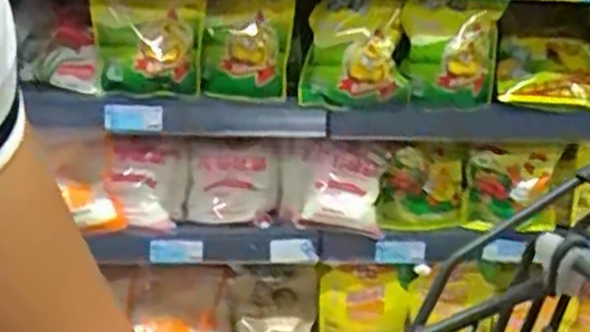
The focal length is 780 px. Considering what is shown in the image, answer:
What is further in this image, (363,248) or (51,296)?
(363,248)

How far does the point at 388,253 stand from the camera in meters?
1.239

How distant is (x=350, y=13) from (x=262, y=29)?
13.0 cm

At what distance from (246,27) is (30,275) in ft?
3.029

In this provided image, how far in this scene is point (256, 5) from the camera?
3.654 ft

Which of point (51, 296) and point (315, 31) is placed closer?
point (51, 296)

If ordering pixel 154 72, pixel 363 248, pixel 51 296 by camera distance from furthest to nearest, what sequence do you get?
pixel 363 248
pixel 154 72
pixel 51 296

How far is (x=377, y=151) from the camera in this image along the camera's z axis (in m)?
1.220

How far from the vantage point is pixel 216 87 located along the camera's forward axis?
3.758ft

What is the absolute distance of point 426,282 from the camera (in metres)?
1.246

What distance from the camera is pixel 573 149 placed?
1.173 meters

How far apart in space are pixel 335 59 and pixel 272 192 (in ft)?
0.803

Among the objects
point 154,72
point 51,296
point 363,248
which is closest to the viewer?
point 51,296

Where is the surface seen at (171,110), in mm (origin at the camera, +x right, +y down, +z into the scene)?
(-179, -81, 1139)

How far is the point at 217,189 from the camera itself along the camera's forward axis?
4.063 ft

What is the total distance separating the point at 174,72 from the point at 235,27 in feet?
0.357

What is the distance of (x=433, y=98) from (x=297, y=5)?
24.3cm

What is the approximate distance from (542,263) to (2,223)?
31.8 cm

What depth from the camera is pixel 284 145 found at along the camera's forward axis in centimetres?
125.8

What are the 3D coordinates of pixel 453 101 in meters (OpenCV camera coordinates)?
(0.236, -0.097, 1.153)

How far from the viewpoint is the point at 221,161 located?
4.105 feet

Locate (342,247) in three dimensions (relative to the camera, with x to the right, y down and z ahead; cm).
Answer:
(7.5, 12.9, 122.9)

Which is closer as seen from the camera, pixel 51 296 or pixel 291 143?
pixel 51 296
